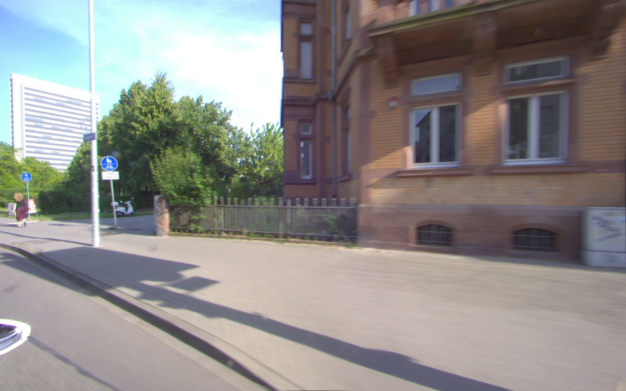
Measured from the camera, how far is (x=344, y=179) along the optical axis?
32.0 ft

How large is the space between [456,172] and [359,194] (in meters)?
2.37

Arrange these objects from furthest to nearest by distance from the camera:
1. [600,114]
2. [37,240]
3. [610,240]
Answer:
1. [37,240]
2. [600,114]
3. [610,240]

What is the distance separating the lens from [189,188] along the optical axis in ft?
34.4

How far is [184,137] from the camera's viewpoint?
31.1m

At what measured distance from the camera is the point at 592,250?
5883 millimetres

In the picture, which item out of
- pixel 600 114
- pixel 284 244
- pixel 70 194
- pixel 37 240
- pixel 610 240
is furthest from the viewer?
pixel 70 194

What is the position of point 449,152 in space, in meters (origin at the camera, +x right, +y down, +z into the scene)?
(5.07, -1.74, 11.91)

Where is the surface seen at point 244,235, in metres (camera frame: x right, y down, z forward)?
(-2.09, 0.98, 9.75)

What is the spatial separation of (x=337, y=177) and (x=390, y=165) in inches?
147

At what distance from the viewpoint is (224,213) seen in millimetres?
10193

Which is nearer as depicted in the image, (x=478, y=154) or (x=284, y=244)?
(x=478, y=154)

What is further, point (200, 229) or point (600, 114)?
point (200, 229)

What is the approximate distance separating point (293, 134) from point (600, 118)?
347 inches

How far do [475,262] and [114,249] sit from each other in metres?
8.61

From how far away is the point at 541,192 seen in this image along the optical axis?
6572mm

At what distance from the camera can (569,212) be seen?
20.7ft

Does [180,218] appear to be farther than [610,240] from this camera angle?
Yes

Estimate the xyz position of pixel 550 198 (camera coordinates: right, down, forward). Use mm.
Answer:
(4807, -48, 6491)

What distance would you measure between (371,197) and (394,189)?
1.95ft

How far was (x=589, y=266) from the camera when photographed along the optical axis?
5993 millimetres

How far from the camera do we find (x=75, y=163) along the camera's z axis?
2762 inches

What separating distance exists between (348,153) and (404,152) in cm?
305
